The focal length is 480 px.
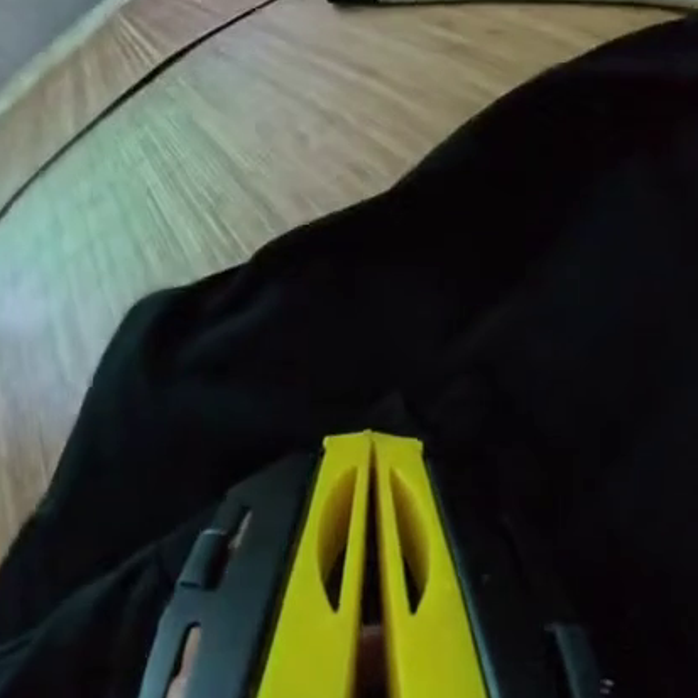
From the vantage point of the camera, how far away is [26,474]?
9.35 inches

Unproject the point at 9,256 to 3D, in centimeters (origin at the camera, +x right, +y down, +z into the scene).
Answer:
(-31.4, -10.2, 38.6)

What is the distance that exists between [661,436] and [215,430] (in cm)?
14.1

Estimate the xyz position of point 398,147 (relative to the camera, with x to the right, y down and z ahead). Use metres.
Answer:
(0.024, -0.106, 0.244)

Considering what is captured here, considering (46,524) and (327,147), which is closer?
(46,524)

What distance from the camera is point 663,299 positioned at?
0.127 meters

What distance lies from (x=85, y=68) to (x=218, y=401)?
0.747 metres

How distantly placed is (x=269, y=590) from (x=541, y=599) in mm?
49

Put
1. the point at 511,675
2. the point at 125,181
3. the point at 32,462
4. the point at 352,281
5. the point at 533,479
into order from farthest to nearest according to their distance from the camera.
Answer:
the point at 125,181, the point at 32,462, the point at 352,281, the point at 533,479, the point at 511,675

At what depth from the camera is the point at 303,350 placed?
164mm

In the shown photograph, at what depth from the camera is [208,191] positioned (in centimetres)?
28.8

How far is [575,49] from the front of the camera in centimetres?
24.5

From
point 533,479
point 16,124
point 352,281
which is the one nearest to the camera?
point 533,479

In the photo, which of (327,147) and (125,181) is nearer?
(327,147)

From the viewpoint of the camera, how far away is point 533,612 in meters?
0.069

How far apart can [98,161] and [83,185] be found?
2.9cm

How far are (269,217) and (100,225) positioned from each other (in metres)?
0.162

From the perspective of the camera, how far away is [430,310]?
0.155m

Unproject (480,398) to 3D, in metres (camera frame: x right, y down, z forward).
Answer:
(0.038, 0.013, 0.136)

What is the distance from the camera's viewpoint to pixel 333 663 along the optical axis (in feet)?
0.200

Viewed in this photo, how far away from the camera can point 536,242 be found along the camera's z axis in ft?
0.498

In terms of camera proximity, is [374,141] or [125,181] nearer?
[374,141]

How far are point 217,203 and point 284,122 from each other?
2.85 inches
